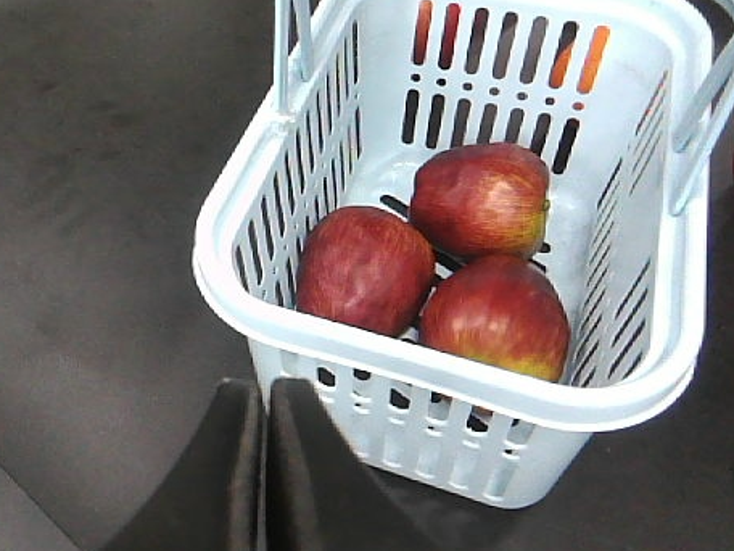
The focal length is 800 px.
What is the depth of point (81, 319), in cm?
47.7
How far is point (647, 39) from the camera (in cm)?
40.4
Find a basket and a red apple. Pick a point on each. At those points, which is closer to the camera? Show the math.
Basket: pixel (375, 91), depth: about 49.0 cm
Red apple: pixel (367, 265), depth: about 39.6 cm
Comparison: 39.6 < 49.0
Closer: red apple
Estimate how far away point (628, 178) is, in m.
0.412
